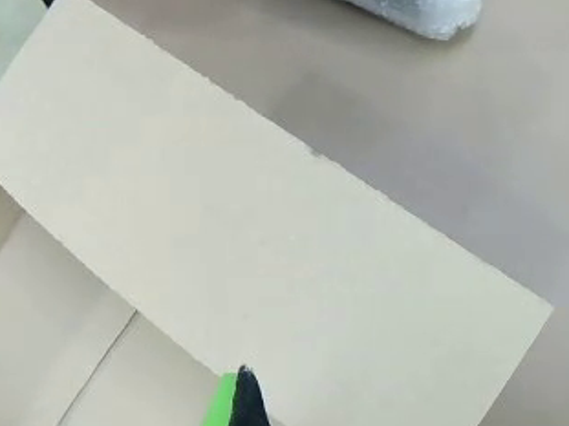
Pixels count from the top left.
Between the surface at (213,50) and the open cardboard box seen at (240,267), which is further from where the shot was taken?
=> the surface at (213,50)
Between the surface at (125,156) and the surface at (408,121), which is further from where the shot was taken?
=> the surface at (408,121)
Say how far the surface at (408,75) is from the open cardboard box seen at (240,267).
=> roughly 20.3 cm
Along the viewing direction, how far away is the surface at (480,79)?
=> roughly 43.9 cm
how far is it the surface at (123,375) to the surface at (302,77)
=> roughly 24.4 cm
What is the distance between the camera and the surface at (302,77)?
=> roughly 46.6 cm
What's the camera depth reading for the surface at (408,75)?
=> roughly 45.1 cm
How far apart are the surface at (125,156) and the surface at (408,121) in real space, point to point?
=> roughly 19.5 cm
